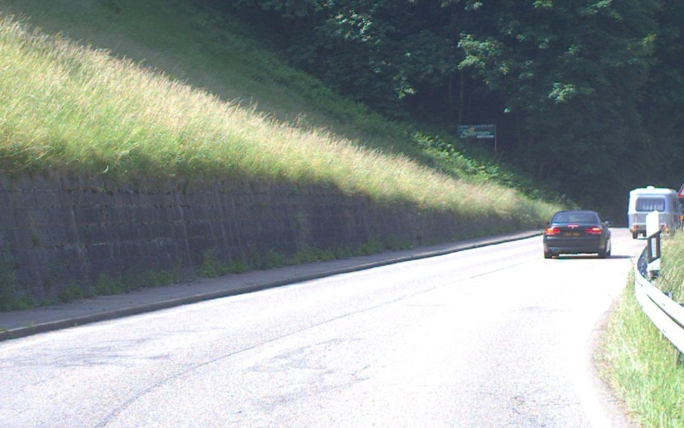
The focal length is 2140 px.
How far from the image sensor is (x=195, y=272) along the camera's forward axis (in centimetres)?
4030

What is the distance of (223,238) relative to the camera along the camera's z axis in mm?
43396

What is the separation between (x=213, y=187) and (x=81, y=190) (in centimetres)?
903

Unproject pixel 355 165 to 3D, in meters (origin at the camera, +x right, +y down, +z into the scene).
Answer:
(0.39, -1.36, 60.09)

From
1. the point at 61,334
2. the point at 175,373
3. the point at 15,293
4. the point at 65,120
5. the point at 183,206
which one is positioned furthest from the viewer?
the point at 183,206

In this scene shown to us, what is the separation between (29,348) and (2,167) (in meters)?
7.75

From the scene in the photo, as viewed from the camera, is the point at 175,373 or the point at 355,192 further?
the point at 355,192

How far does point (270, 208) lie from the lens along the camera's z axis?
4829 cm

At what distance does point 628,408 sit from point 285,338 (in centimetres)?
843

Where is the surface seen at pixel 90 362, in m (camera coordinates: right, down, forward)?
(-2.45, 1.44, 20.88)

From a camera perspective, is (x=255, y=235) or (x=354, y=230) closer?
(x=255, y=235)

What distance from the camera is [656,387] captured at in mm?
16022

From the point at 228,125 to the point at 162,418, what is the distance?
1224 inches

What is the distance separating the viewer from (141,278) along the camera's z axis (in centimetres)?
3664

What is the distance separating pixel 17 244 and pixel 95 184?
5949 mm

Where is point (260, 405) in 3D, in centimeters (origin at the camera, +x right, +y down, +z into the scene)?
(-62, 145, 1637)

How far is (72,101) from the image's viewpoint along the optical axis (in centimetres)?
3906

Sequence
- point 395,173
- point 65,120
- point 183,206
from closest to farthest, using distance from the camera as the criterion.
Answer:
point 65,120, point 183,206, point 395,173

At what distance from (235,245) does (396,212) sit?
22.2 m

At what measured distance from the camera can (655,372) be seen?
16575 millimetres

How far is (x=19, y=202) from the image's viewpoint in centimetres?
3140

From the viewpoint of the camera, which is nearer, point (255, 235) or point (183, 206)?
point (183, 206)

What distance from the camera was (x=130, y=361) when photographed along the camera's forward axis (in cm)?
2092
